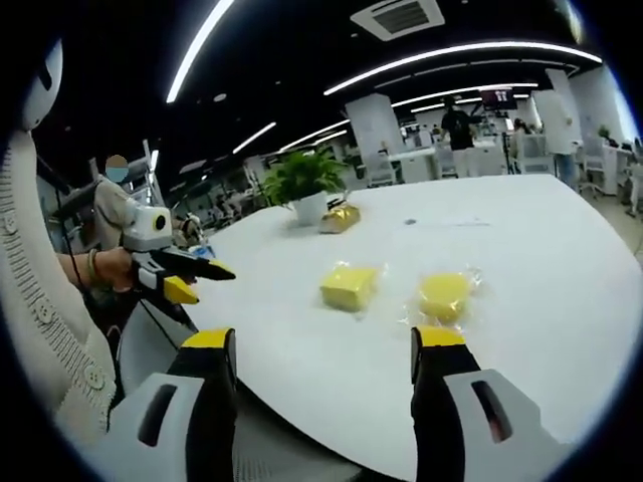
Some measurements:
The square block seen at (349, 286) is at a depth of 0.36 m.
Checking the potted plant seen at (306, 186) against the small gold packet seen at (340, 218), the farther from the camera turns out to be the potted plant.
The distance of the round block seen at (446, 295) from the small gold packet seen at (340, 218) is about 0.52 m.
Comparing the point at (392, 355) with the point at (390, 65), the object at greater depth is the point at (390, 65).
Looking at the round block seen at (446, 295) and the point at (437, 149), what sits nearer the lens is the round block seen at (446, 295).
In camera coordinates, the point at (356, 99) has a depth of 4.77 m.
